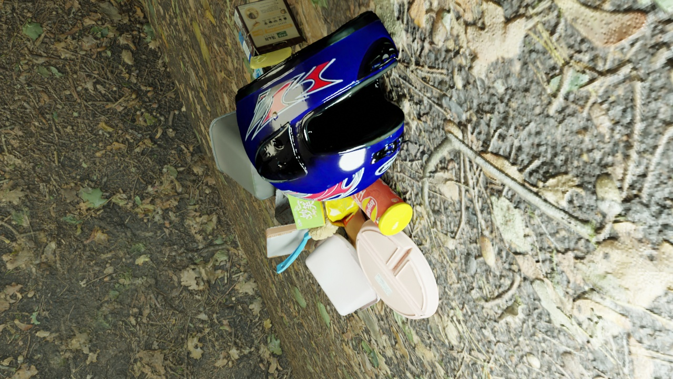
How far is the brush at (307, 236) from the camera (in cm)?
120.6
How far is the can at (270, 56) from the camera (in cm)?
111.9
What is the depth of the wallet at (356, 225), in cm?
109.6
